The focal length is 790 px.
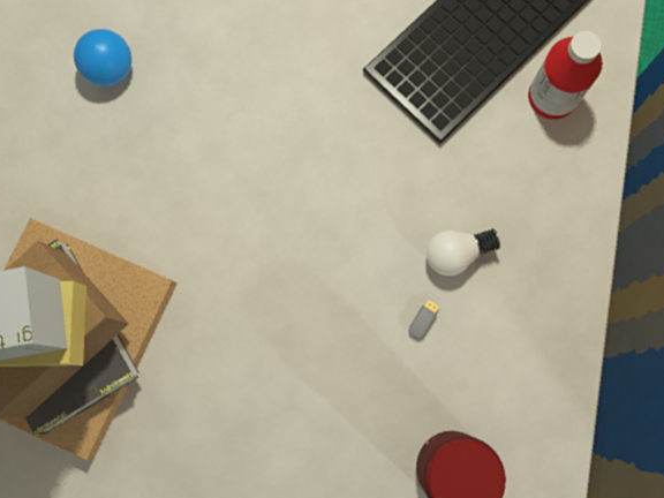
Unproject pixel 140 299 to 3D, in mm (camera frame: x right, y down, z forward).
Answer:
(-216, 56, 892)

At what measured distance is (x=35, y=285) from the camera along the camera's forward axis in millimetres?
682

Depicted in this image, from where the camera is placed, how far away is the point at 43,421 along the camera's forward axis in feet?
2.757

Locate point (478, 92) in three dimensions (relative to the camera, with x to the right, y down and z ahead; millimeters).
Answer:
(173, -184, 929)

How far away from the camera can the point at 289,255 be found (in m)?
0.921

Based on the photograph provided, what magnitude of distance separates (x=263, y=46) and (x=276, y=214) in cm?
21.2

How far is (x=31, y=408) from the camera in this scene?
2.724 ft

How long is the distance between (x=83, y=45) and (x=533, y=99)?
1.722ft

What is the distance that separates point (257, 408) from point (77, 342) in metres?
0.228

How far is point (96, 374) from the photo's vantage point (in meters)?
0.847

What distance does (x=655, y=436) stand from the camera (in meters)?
1.274

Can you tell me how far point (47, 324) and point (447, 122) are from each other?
1.627 feet

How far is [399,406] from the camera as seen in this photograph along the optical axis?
2.907ft

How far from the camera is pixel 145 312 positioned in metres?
0.889

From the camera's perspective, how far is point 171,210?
0.936 m

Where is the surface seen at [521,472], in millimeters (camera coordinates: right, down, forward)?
(208, 245, 869)

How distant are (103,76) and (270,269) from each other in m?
0.296

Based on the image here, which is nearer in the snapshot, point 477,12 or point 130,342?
point 130,342

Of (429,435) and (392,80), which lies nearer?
(429,435)

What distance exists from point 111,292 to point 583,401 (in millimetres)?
543
